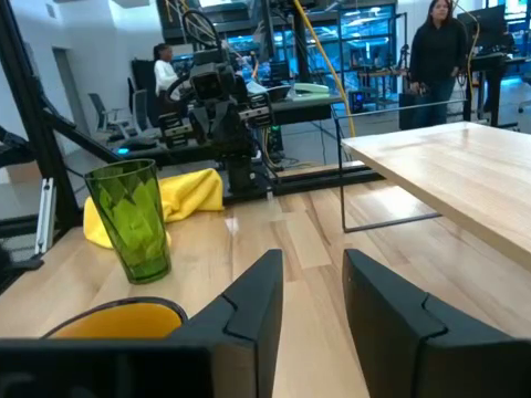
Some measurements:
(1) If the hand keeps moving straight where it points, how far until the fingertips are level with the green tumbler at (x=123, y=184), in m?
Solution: 0.33 meters
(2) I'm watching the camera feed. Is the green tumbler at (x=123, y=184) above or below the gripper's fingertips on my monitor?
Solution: Above
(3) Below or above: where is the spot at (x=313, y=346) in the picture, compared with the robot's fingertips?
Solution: Below
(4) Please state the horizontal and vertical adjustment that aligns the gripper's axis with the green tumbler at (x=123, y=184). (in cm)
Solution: Left by 21 centimeters and down by 8 centimeters
